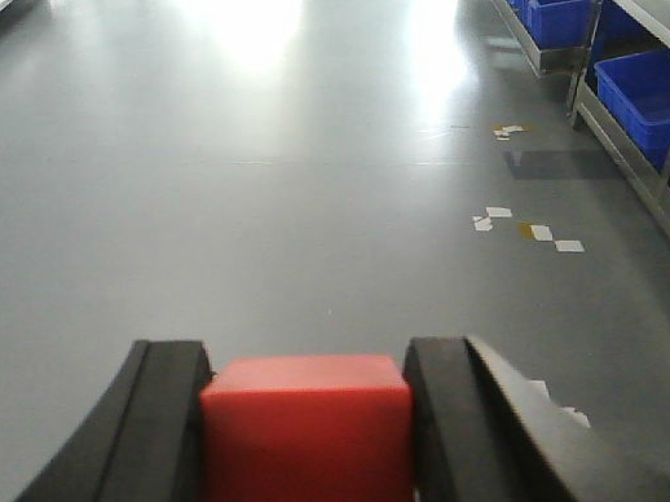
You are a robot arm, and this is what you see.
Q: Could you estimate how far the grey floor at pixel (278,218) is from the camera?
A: Somewhere near 1.88 m.
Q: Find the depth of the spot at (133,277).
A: It's roughly 1.67 m from the lens.
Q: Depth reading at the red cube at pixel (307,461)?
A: That's 0.10 m.
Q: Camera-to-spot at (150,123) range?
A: Somewhere near 2.35 m.
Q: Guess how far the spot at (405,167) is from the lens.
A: That's 2.10 m.
